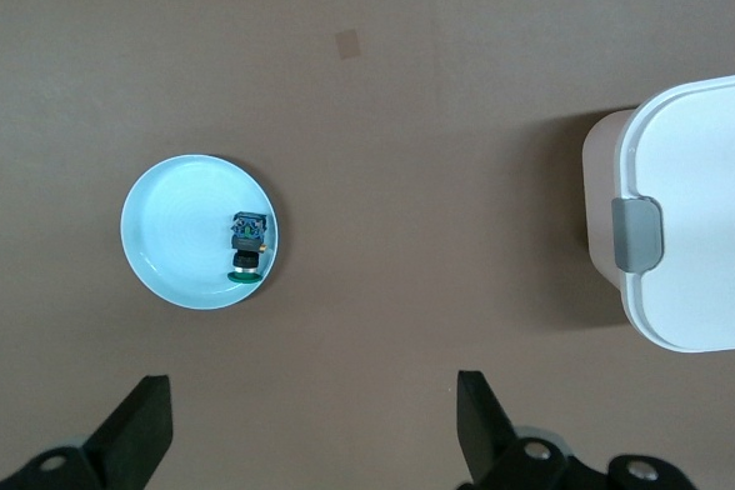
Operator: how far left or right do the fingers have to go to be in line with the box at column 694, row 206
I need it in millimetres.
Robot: right: 297 millimetres
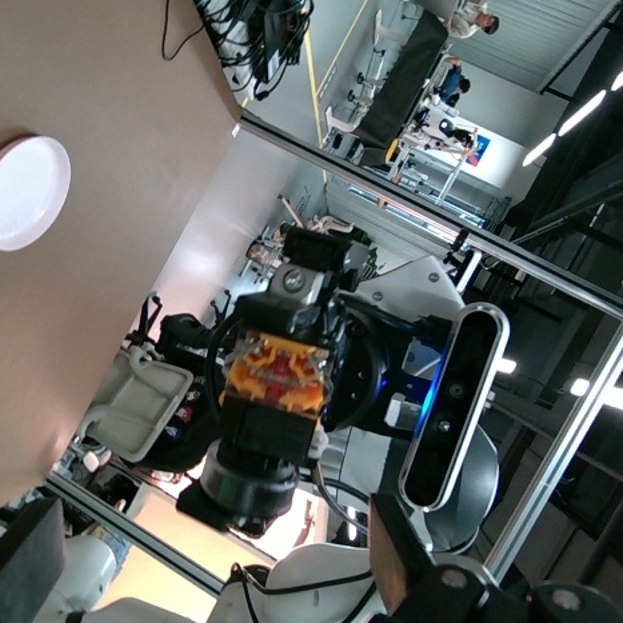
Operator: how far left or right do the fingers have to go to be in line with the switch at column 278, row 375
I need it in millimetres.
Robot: right: 23 millimetres
